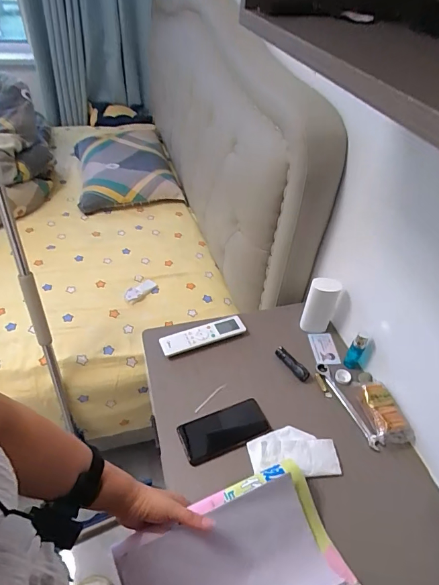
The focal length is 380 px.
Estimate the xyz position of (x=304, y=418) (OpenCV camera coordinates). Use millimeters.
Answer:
(162, 240, 727)

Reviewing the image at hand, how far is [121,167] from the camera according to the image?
5.029 feet

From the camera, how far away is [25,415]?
0.45 metres

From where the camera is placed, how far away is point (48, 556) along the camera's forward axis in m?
0.40

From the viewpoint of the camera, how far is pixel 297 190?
0.85 meters

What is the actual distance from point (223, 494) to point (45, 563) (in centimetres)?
26.6

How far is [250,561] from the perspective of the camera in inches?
21.61

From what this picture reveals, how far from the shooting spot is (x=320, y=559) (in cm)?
56.7

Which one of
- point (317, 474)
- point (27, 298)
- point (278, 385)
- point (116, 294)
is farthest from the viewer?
point (116, 294)

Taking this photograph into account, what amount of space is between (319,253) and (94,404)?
0.74 meters

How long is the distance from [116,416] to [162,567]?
0.67 m

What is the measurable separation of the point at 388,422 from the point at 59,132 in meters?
1.84

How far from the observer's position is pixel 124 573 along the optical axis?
511mm

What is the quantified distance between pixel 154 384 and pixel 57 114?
67.93 inches

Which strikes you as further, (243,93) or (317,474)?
(243,93)

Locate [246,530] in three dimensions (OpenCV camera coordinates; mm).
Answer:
(39, 351, 562)

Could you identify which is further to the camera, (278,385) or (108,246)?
(108,246)

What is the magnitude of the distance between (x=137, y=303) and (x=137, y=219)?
1.342 feet

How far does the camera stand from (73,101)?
1.92m

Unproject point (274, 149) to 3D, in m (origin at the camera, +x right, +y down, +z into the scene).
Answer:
(0.124, -0.321, 0.854)

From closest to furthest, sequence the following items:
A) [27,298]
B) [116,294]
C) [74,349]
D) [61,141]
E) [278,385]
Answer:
[278,385]
[27,298]
[74,349]
[116,294]
[61,141]

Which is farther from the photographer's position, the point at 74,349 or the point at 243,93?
the point at 74,349

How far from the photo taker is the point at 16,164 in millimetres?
1368
